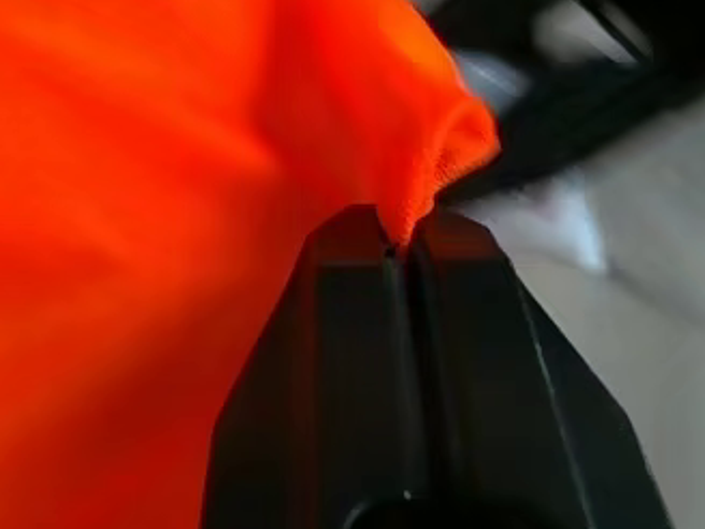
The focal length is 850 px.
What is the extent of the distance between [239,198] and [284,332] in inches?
1.77

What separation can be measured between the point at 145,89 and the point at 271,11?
2.1 centimetres

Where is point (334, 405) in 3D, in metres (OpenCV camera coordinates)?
(-0.001, 0.010, 0.063)

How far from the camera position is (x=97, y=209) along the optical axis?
113 millimetres

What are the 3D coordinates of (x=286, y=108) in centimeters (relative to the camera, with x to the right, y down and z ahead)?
(-0.9, -2.1, 11.2)

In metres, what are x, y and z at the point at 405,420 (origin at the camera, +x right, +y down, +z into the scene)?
(0.004, 0.011, 0.063)

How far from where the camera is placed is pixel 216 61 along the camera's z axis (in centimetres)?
11.7

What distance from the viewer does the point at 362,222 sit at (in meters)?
0.08

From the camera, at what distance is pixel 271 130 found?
0.372 ft

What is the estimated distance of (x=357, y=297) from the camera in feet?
0.23

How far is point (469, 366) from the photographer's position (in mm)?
66

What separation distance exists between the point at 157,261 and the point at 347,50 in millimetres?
37

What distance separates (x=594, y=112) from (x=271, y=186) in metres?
0.09

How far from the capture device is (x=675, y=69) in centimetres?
16.7

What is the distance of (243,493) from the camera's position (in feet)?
0.20

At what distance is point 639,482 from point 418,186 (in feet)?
0.12

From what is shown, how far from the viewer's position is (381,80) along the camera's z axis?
0.320ft
